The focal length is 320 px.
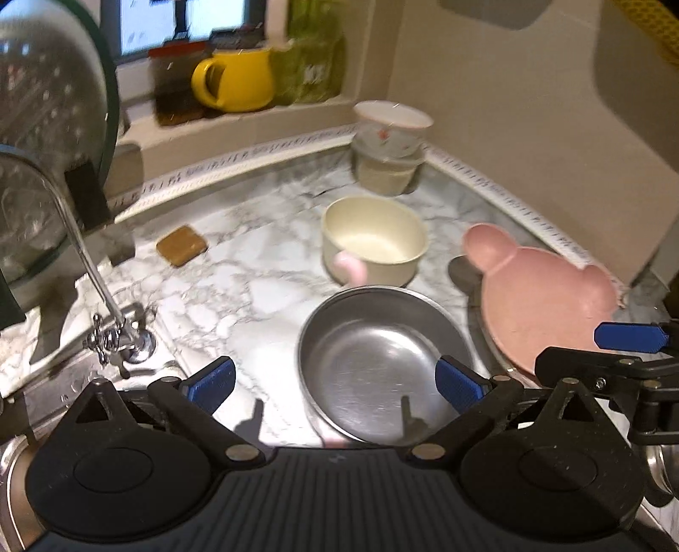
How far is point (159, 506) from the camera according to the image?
3.8cm

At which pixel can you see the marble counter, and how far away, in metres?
(238,293), 0.313 metres

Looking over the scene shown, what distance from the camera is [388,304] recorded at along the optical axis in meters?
0.249

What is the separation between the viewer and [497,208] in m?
0.413

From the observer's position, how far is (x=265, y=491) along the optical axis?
47mm

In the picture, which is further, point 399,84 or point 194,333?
point 399,84

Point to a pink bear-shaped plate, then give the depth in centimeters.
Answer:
(548,306), 31.2 centimeters

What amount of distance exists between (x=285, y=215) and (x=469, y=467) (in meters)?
0.389

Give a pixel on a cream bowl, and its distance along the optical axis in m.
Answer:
[374,246], 0.382 m

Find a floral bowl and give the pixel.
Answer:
[393, 123]

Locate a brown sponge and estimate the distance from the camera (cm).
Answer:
(183, 245), 33.3 cm

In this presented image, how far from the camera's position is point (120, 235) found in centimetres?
30.7

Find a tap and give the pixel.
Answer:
(110, 336)

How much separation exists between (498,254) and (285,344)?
9.78 inches

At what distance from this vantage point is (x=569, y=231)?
350 mm

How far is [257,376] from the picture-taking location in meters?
0.257

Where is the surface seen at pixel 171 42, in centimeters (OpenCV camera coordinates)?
(-18.6, -27.2, 24.7)

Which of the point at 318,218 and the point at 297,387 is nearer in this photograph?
the point at 297,387

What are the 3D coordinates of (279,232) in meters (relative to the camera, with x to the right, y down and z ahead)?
(-0.069, -0.060, 0.384)

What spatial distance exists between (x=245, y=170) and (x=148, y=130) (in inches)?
5.46

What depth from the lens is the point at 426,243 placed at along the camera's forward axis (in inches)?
12.28

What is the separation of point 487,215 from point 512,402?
0.417 meters
